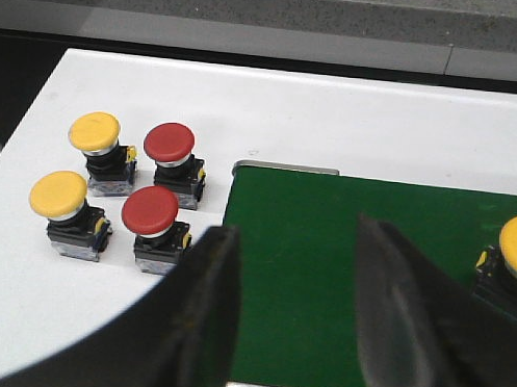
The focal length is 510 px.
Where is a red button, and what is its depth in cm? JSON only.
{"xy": [151, 208], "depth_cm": 34.8}
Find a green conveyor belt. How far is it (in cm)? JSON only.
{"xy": [294, 217], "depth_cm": 35.2}
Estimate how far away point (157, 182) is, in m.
0.41
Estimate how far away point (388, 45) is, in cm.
51.3
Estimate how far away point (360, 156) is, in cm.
47.6
